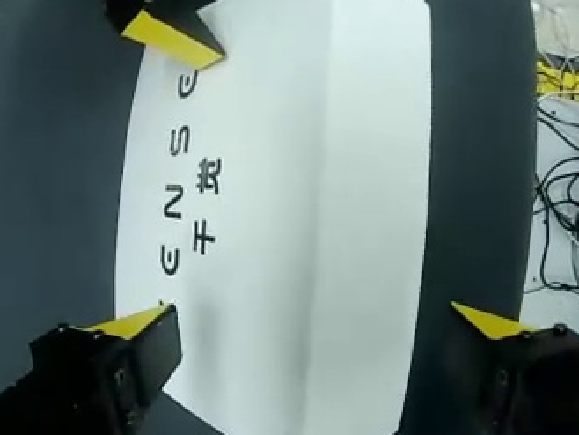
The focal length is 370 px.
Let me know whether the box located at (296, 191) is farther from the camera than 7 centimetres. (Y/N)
Y
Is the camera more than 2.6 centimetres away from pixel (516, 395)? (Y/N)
Y
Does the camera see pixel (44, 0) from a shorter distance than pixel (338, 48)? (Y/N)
N
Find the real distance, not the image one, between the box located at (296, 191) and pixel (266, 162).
1.7 centimetres
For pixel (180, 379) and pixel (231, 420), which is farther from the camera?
pixel (180, 379)
